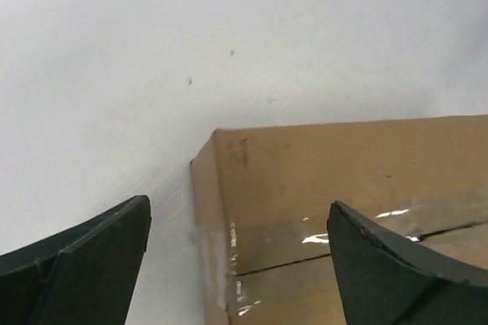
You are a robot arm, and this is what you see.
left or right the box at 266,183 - Right
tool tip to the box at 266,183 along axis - 0.033 m
